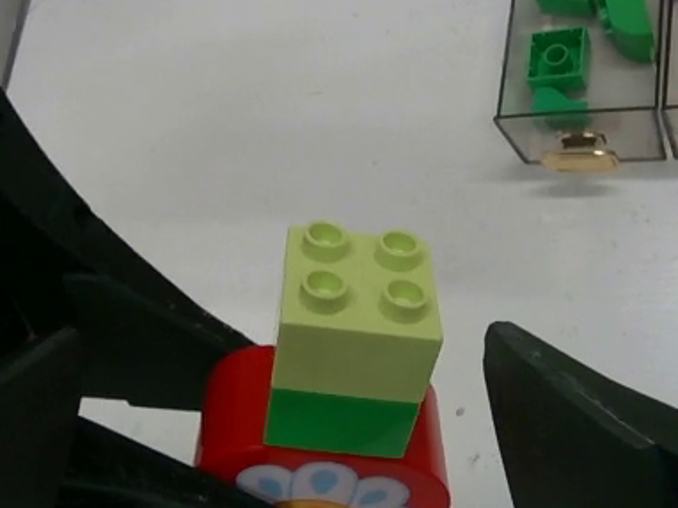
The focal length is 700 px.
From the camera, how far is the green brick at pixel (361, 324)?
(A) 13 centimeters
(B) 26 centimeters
(A) 13 centimeters
